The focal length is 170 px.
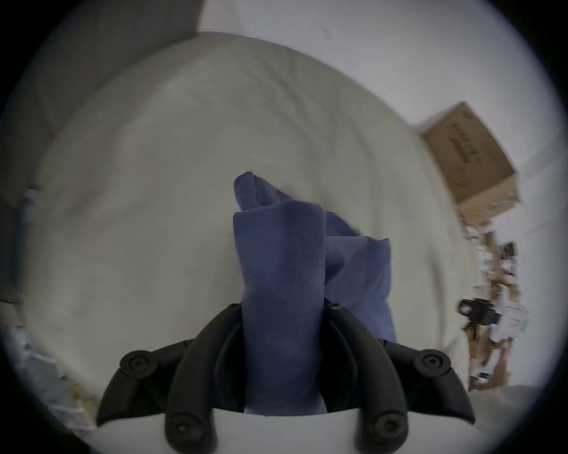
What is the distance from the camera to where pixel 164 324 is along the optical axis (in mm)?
112

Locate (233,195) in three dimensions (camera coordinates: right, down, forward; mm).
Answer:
(-55, -34, 178)

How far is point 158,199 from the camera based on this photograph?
14.5 centimetres

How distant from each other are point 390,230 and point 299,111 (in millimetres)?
280

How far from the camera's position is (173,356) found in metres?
0.049

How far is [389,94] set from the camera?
2.210 feet

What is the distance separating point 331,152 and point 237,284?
0.251m

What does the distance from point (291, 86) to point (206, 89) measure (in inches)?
8.09

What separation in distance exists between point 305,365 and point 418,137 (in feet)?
4.167

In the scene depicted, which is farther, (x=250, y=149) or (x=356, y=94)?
(x=356, y=94)

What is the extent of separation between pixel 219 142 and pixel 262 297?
19.6 cm

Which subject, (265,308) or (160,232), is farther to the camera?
(160,232)

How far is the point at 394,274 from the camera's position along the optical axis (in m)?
0.233

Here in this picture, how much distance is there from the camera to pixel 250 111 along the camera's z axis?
23.5 cm

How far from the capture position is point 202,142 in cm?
18.5

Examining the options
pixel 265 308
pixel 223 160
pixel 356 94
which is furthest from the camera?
pixel 356 94

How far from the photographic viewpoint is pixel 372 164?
31.5 centimetres

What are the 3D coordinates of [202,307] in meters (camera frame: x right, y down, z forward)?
(-0.073, 0.072, 0.132)

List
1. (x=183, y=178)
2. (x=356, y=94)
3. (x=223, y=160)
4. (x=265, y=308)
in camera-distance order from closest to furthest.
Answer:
(x=265, y=308) → (x=183, y=178) → (x=223, y=160) → (x=356, y=94)

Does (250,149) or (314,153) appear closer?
(250,149)

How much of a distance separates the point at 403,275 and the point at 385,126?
53.6cm

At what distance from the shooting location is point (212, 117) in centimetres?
20.3

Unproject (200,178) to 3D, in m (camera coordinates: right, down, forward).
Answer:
(-0.092, -0.054, 0.170)
